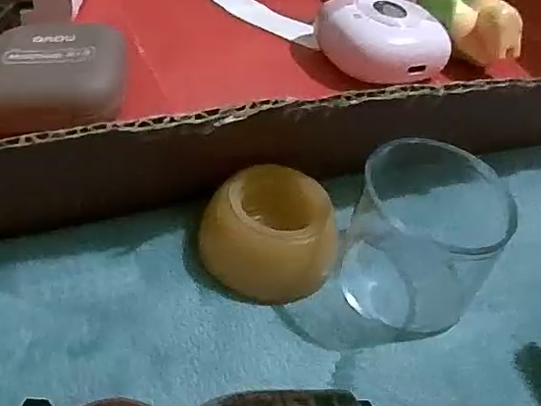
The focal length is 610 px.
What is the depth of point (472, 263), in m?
0.121
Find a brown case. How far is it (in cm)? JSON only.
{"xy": [48, 76], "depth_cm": 17.4}
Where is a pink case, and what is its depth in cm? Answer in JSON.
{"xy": [381, 37], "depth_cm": 19.7}
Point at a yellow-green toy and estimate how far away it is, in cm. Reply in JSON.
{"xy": [479, 18], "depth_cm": 20.9}
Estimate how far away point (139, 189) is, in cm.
15.1
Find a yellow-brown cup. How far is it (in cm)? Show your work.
Location: (269, 233)
Opposite edges: (212, 197), (331, 274)
Apparent size = √((331 - 212)² + (274 - 197)²) = 142 px
True size ≈ 3.5 cm
Depth = focal length · true size / apparent size = 610 · 3.5 / 142 = 15.0 cm
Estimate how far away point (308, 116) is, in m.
0.138
